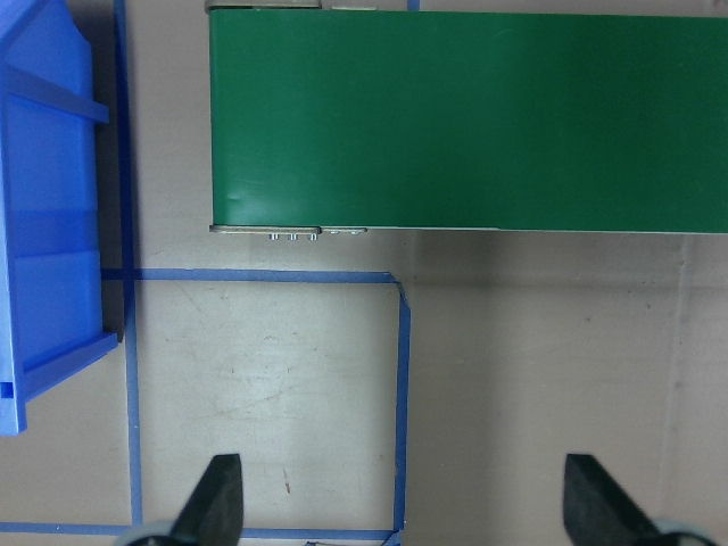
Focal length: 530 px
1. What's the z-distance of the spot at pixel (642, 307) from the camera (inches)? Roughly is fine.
about 18 inches
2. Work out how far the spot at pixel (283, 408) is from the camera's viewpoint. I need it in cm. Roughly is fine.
about 47 centimetres
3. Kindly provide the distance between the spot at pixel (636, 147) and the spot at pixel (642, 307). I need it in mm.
about 154 millimetres
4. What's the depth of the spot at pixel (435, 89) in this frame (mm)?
about 373 millimetres
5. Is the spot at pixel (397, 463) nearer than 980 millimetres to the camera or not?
yes
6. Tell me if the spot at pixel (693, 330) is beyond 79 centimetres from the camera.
no
